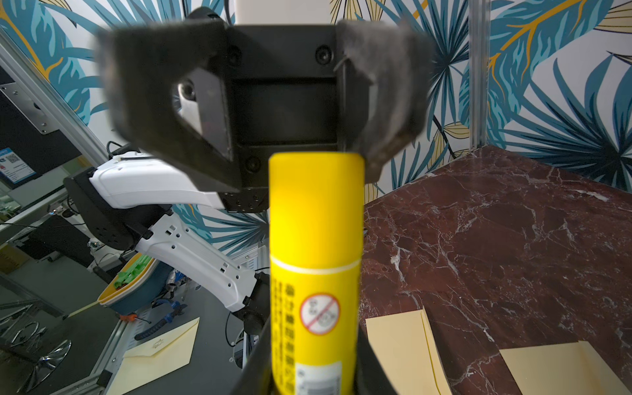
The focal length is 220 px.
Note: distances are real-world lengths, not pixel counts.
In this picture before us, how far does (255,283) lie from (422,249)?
0.38m

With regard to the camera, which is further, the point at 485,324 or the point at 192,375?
the point at 192,375

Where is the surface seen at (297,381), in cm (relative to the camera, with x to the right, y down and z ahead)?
(-0.3, 4.5, 5.8)

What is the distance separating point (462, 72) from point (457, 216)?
16.13 inches

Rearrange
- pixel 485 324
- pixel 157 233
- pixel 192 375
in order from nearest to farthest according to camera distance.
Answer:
pixel 157 233 → pixel 485 324 → pixel 192 375

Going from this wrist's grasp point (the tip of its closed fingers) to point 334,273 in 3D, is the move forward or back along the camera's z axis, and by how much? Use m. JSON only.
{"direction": "back", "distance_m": 0.042}

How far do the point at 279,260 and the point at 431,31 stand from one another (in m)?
0.75

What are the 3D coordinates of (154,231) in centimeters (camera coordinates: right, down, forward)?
(-23.7, 5.2, 33.6)

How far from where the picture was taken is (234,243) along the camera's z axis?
0.77m

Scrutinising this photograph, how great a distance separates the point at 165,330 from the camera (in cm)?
61.7

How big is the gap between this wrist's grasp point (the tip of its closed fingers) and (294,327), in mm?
44

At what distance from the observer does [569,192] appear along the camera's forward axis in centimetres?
48.7

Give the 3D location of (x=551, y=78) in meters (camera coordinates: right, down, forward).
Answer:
(0.548, -0.246, 0.504)

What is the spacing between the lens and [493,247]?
18.12 inches

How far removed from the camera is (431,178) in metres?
0.69

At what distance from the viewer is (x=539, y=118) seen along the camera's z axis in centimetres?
55.8

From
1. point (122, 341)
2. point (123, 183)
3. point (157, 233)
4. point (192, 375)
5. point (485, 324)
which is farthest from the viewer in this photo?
point (122, 341)

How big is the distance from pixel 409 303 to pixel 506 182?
407mm

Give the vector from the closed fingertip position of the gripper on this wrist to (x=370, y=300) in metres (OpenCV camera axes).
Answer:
(0.128, 0.160, 0.380)

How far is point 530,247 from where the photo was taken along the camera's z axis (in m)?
0.43

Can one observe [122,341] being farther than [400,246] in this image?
Yes

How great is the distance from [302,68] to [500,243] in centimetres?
55.9

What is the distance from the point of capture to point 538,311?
14.05 inches

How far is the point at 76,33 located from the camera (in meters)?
0.45

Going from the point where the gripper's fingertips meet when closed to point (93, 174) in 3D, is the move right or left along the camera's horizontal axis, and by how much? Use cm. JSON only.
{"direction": "left", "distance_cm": 27.2}

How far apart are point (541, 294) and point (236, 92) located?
1.769 feet

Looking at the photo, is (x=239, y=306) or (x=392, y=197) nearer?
(x=239, y=306)
